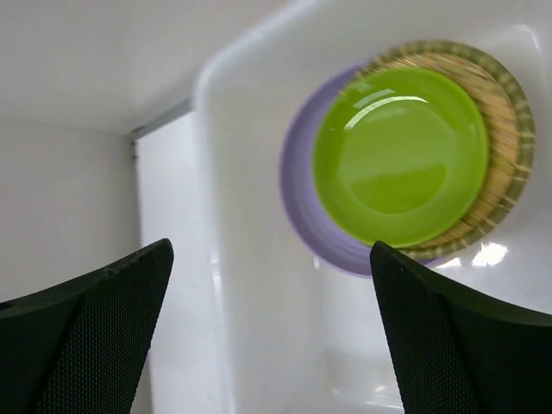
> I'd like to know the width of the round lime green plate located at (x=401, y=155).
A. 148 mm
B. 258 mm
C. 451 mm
A
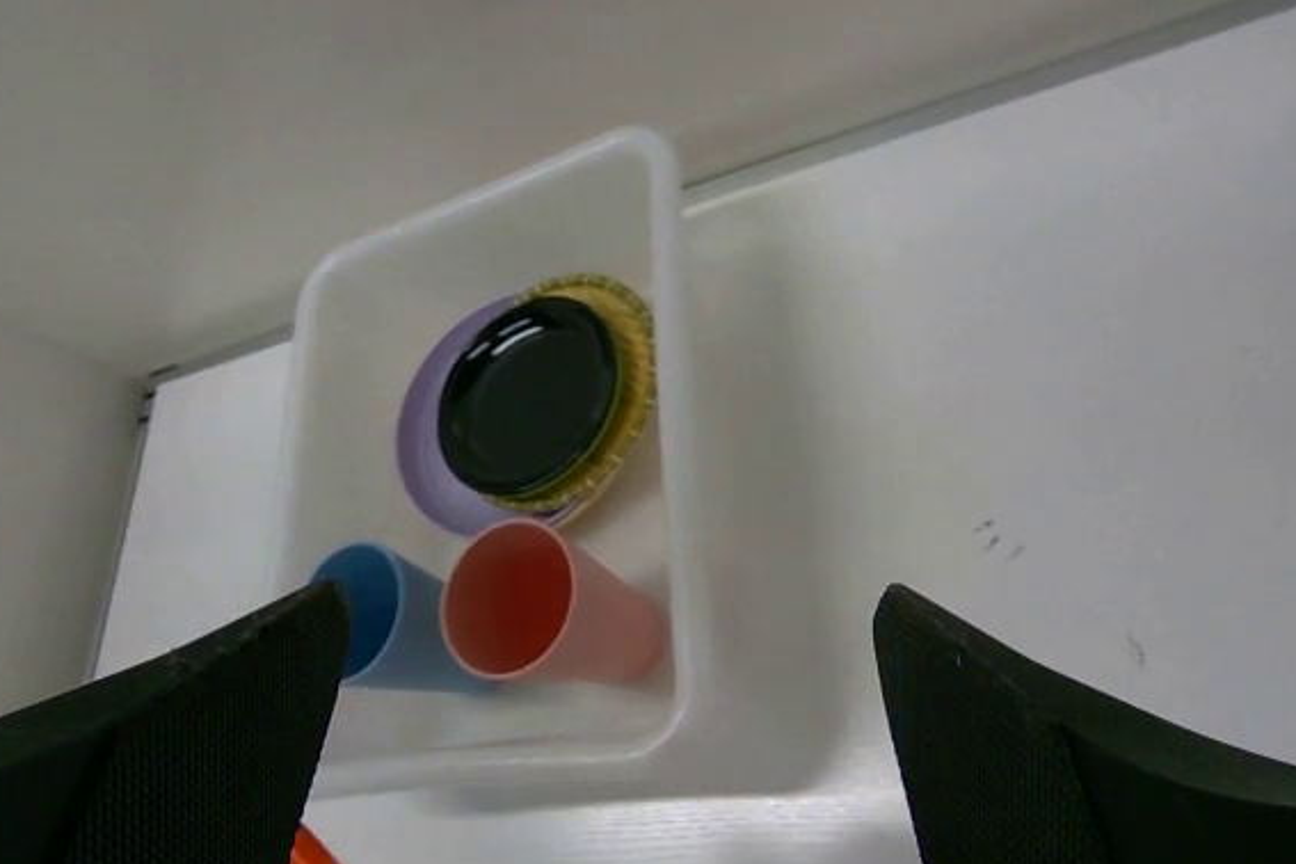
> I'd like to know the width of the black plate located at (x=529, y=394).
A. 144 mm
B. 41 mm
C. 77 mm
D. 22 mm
A
